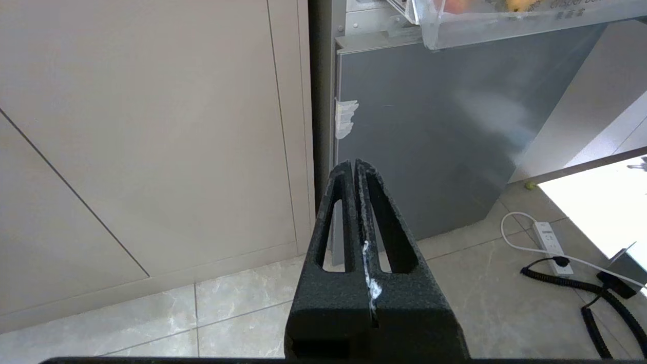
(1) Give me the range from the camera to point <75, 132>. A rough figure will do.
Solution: 584 mm.
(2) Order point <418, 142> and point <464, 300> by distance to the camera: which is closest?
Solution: Point <418, 142>.
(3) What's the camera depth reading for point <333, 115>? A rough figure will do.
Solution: 669 mm.
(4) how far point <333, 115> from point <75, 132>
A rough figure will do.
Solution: 472 mm.
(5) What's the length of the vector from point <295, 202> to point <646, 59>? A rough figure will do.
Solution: 1084 mm.
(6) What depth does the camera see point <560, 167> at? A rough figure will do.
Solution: 1265 mm.
